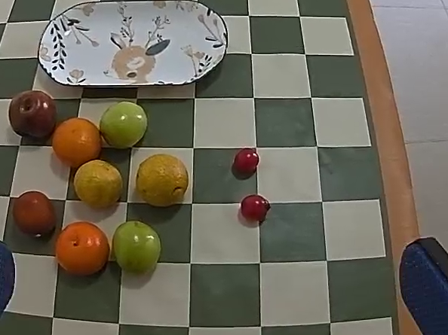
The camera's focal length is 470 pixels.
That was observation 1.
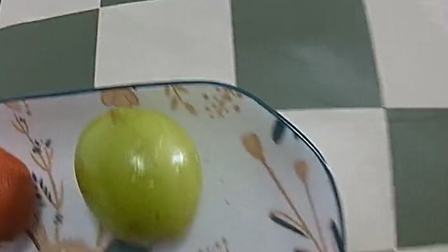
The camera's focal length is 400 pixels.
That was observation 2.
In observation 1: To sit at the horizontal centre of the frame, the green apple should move right.
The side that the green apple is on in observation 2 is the left.
